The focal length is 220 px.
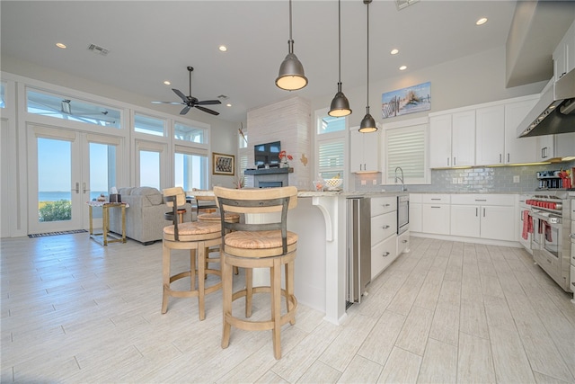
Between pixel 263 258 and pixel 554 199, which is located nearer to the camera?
pixel 263 258

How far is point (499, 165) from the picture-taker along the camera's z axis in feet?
12.3

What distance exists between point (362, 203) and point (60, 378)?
1.97 metres

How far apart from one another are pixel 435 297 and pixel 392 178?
3473mm

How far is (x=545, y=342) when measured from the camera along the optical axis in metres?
1.30

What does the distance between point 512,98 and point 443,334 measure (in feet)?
14.0

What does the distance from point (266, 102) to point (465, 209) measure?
549 centimetres

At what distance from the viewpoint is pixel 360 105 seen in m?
5.52

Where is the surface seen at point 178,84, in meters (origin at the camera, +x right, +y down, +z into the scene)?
(-2.73, -2.67, 5.61)

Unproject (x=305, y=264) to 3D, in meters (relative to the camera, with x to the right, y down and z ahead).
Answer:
(0.14, 0.57, 1.77)

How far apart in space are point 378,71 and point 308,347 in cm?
531

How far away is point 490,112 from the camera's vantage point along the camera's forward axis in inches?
149

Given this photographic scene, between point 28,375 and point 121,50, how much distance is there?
5032 mm

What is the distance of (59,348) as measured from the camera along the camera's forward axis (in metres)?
1.27

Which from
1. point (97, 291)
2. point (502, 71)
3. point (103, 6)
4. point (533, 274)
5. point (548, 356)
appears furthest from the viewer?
point (502, 71)

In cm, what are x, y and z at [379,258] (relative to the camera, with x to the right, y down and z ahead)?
(89, 64, 216)

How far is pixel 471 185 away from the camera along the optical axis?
4.14 m

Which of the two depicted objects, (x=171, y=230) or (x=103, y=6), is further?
(x=103, y=6)

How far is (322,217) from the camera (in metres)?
1.67

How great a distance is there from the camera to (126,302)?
1801 mm

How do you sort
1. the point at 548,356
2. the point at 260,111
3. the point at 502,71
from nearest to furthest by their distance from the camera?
1. the point at 548,356
2. the point at 502,71
3. the point at 260,111

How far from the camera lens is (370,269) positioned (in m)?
1.94
